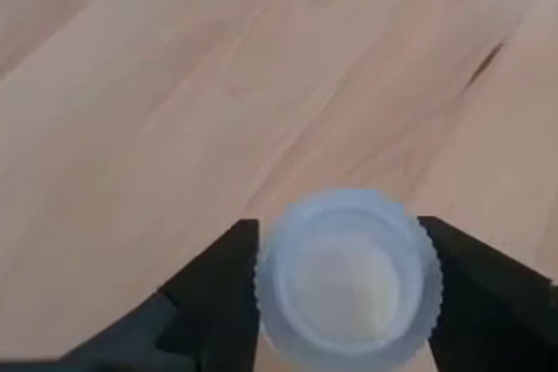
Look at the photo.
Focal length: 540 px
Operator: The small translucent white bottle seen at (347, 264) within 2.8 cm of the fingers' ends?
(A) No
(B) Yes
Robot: B
